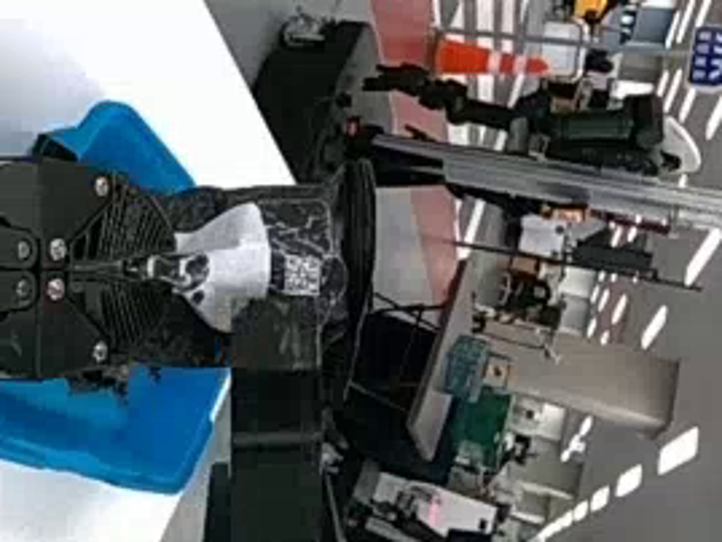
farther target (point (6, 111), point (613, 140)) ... Point (613, 140)
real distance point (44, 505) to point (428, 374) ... 196 cm
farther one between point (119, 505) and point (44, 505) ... Point (119, 505)
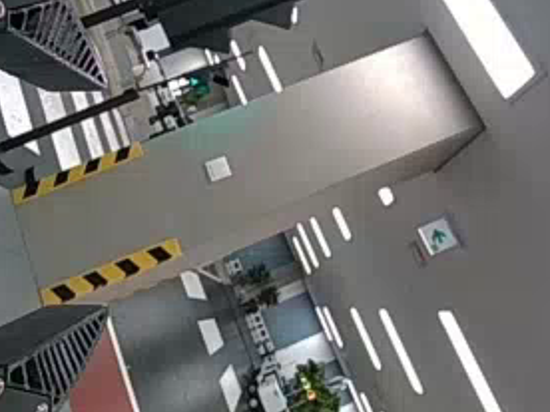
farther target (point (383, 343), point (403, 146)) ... Point (383, 343)
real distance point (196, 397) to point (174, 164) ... 336 cm
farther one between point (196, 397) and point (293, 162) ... Point (196, 397)
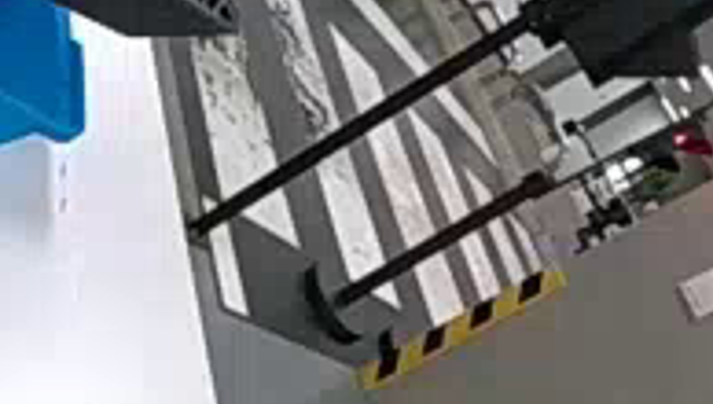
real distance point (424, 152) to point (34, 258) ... 499 cm
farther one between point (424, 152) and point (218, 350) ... Point (424, 152)
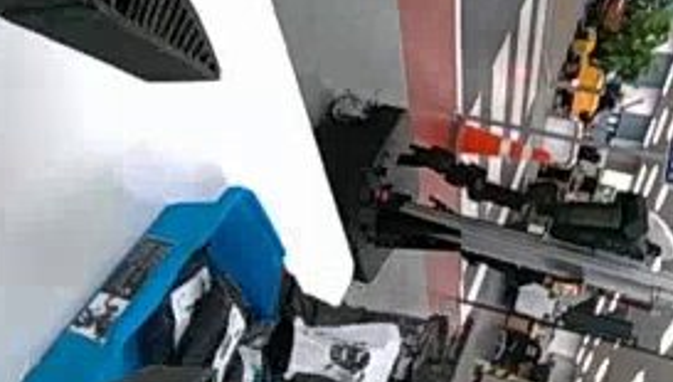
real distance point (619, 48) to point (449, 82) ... 804 cm
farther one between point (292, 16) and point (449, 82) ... Point (449, 82)
